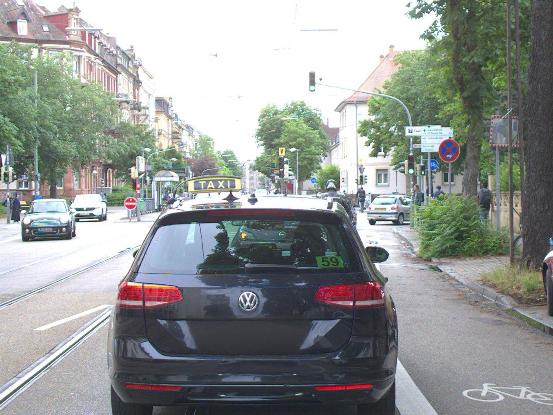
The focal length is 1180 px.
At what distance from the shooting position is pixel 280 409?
6.39 m

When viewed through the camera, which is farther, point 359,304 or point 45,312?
point 45,312

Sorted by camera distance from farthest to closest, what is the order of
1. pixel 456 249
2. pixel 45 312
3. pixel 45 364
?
1. pixel 456 249
2. pixel 45 312
3. pixel 45 364

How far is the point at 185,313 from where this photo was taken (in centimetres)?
643

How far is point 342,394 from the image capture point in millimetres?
6441

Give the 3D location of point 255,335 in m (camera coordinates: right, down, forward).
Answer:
(-0.12, 0.70, 6.45)

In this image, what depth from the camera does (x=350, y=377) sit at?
6.41 m

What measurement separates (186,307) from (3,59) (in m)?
67.2

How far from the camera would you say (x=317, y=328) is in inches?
253

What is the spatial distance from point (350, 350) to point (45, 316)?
824cm

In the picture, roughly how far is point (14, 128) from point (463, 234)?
48.6 m

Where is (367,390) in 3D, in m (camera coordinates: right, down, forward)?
(0.50, 0.99, 6.45)

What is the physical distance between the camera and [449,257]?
90.5ft

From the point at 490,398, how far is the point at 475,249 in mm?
18963

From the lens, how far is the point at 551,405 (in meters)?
8.62

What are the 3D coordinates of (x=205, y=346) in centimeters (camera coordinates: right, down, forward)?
(-36, 70, 603)

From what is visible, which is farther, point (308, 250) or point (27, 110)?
point (27, 110)

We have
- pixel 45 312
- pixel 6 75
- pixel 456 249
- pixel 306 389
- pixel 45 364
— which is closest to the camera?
pixel 306 389

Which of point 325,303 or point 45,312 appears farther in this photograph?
point 45,312

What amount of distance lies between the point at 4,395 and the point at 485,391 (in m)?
3.63

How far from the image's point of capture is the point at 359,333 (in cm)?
648

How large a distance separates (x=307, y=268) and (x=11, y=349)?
5532mm

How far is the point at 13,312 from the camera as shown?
14.7 metres
